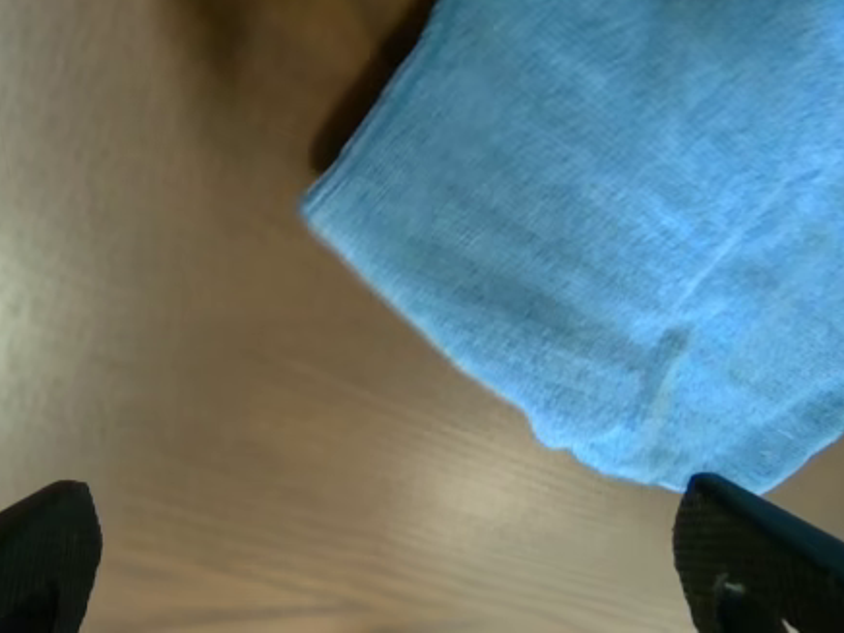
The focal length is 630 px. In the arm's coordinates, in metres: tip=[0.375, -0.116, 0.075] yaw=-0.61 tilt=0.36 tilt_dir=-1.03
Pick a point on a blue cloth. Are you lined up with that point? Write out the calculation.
Blue cloth: pixel (651, 194)
Spot straight below the gripper: (266, 239)
Offset right in the picture ~ 0.117 m
Offset up in the picture ~ -0.002 m
Picture right, in the arm's axes = (cos(yaw), sin(yaw)) = (cos(-0.61), sin(-0.61)) = (0.820, -0.573)
Picture up, in the arm's axes = (-sin(yaw), cos(yaw)) = (0.573, 0.820)
Move = offset right * picture right + offset up * picture up = 0.117 * (0.820, -0.573) + (-0.002) * (0.573, 0.820) = (0.095, -0.069) m
Target = tip + move = (0.375, -0.116) + (0.095, -0.069) = (0.470, -0.185) m
Distance to move = sqrt(0.095**2 + (-0.069)**2) = 0.117 m
Lined up (within 0.02 m)? 0.117 >= 0.02, so no
